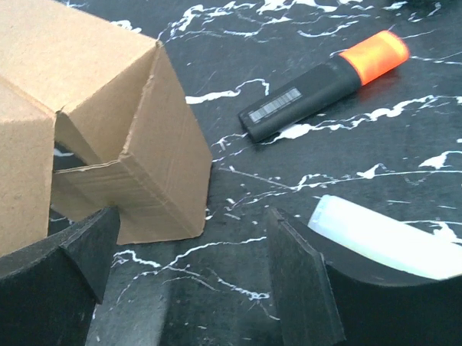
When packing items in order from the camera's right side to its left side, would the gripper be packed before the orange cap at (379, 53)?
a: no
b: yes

a: no

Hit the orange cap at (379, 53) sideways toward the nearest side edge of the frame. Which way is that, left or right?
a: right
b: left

a: right

